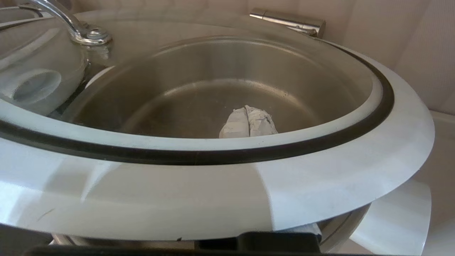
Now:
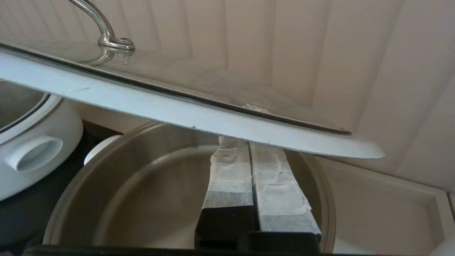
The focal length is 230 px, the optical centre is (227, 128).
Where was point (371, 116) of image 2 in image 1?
[428, 30]
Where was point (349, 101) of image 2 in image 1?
[401, 12]
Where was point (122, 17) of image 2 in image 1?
out of view
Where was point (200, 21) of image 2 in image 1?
out of view
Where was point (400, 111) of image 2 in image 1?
out of view
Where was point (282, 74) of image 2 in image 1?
out of view
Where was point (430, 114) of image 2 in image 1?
out of view
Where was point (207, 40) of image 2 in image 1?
out of view
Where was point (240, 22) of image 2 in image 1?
out of view
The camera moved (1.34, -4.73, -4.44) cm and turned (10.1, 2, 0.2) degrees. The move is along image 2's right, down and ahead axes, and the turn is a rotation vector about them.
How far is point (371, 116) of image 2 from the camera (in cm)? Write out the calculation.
Same point in image 1: (428, 30)
Lens distortion: small
Without the rotation = (428, 30) rotated by (-10.1, -2, -0.2) degrees = (404, 76)
Shift in y = 76 - 116 = -40 px
Pixels from centre = 76 - 128 = -52 px
Depth = (focal length * move down - pixels from centre * move ahead) / shift = (230 * (-4.73) - (-52) * (-4.44)) / (-40) = (-1087.9 - 230.88) / (-40) = -1318.78 / (-40) = 33.0 cm
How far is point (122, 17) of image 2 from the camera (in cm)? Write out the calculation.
Same point in image 1: out of view, so can't triangulate
Estimated depth ≈ 43.8 cm
